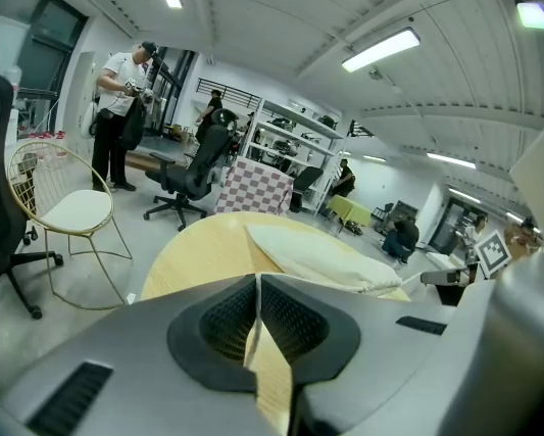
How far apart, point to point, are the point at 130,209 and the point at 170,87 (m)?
6.1

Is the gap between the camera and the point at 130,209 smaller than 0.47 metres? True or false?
false

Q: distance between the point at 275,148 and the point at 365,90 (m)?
2.3

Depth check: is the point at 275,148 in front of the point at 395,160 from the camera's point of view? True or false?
true

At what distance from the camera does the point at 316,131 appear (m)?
3.0

